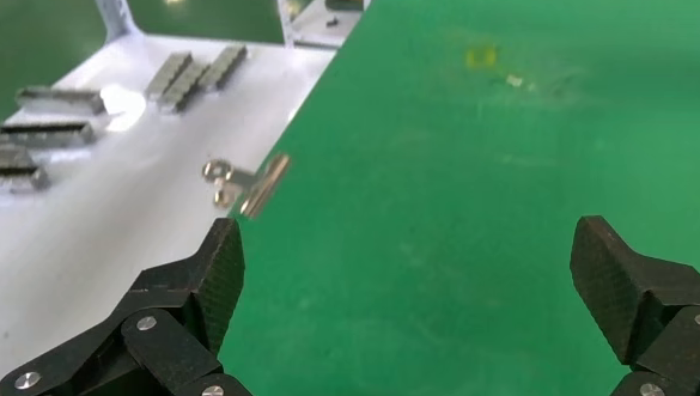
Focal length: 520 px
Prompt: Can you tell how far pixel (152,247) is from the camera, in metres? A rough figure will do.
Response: 0.57 m, roughly.

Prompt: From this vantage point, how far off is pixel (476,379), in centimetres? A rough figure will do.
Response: 31 cm.

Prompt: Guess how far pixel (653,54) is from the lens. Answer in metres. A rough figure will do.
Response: Looks like 0.55 m.

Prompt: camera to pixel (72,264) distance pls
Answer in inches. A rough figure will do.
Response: About 22 in.

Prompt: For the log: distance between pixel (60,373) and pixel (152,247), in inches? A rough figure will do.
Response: Around 20 in.

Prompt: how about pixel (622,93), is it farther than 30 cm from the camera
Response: yes

